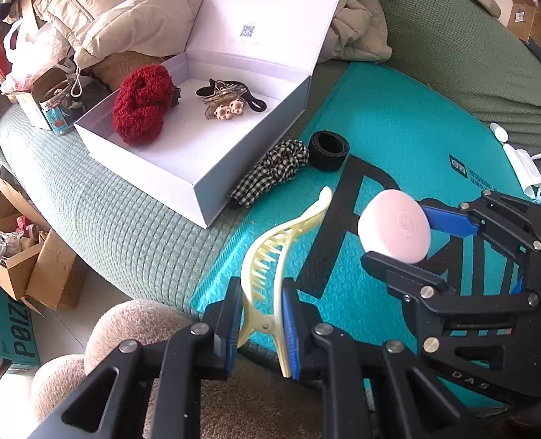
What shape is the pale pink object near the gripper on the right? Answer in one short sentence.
It is round, like a thick disc.
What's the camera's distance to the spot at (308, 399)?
approx. 5.6 inches
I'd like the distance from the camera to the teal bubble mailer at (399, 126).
approx. 12.5 inches
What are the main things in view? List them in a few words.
Open box, scrunchies, hair clip, black ring, teal packaging, pink round object, gripper
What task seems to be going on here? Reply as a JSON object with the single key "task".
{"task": "picking up hair accessories, probably to put them in the open box"}
